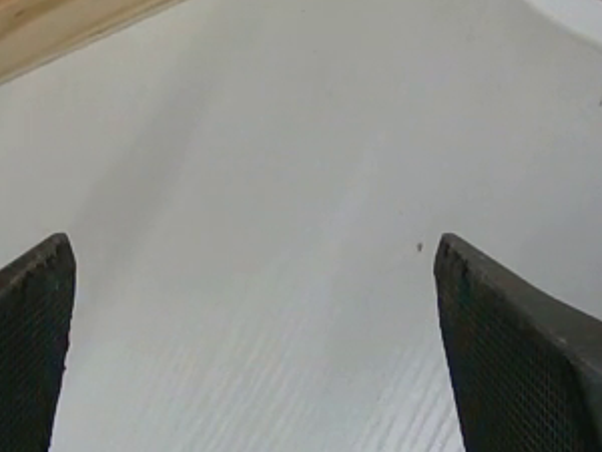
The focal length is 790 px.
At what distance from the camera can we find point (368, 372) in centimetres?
29.8

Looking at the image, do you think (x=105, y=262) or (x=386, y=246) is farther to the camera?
(x=105, y=262)

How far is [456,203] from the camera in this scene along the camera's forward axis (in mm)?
304

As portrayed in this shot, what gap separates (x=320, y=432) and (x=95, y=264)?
0.14 metres

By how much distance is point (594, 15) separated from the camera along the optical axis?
0.21m

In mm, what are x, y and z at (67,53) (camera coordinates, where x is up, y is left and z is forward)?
(100, 135, 440)

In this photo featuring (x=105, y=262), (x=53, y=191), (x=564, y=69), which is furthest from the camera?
(x=53, y=191)

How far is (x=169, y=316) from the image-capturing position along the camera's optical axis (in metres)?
0.35

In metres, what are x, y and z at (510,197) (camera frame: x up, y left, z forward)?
(0.011, -0.077, 0.295)

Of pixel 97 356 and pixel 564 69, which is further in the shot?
pixel 97 356

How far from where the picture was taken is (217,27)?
0.39 meters

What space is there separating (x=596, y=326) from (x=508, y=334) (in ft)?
0.04

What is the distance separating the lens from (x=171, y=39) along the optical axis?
405 millimetres

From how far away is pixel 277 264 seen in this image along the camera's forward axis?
33.1cm

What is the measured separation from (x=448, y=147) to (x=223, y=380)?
0.428 feet

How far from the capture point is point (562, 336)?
0.10 m

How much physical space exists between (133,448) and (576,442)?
27.3 cm

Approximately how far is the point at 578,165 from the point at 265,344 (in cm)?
13.8

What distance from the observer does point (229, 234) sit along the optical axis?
0.35 metres

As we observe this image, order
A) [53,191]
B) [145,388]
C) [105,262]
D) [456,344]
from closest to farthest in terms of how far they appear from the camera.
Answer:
[456,344], [145,388], [105,262], [53,191]

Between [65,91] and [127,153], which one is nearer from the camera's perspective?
[127,153]

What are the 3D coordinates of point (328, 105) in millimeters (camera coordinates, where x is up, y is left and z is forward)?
(54, -12, 346)

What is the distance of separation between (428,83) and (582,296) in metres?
0.11
